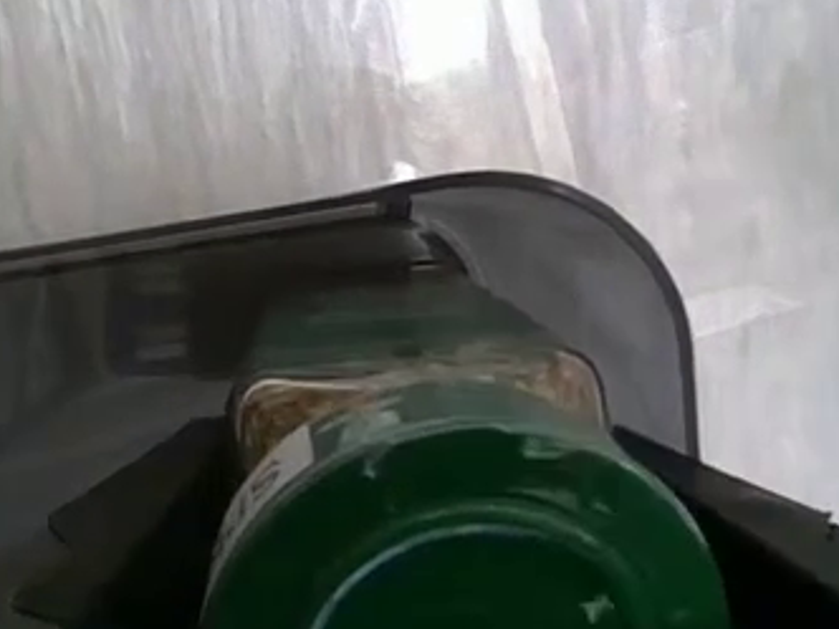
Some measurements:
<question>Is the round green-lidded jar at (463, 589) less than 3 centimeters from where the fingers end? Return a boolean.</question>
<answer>false</answer>
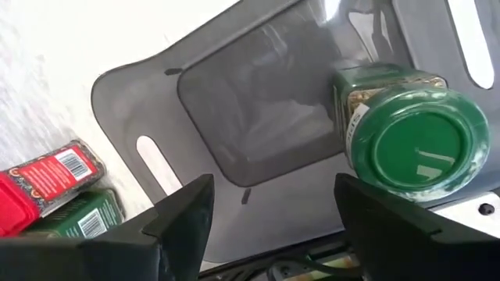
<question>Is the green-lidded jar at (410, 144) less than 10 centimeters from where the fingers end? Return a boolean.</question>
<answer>true</answer>
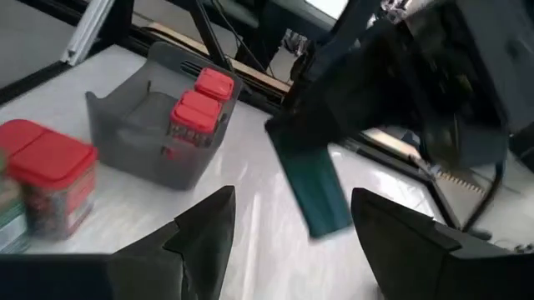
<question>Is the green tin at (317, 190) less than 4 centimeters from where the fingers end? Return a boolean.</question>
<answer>false</answer>
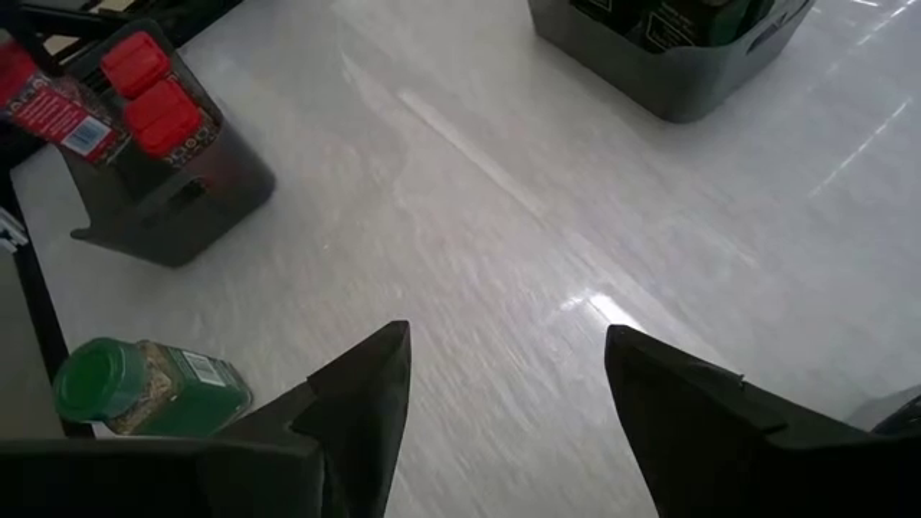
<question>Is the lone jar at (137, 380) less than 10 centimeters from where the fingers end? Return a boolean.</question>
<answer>false</answer>
